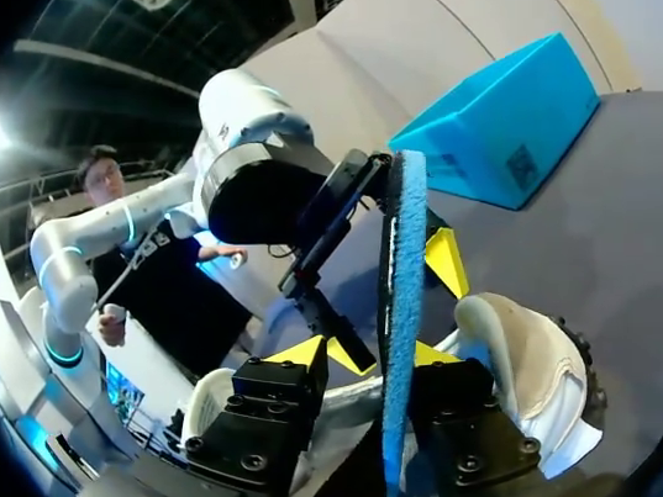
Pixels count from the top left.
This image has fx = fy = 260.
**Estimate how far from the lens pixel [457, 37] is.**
~46.6 inches

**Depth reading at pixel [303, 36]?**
~54.9 inches

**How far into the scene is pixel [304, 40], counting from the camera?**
~55.0 inches

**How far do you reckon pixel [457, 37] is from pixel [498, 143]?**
~69.3 inches

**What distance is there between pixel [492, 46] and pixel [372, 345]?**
~78.8 inches

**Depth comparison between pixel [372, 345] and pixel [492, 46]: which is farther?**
pixel [492, 46]

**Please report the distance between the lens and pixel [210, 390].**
~3.9 inches

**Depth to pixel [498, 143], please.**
~9.1 inches

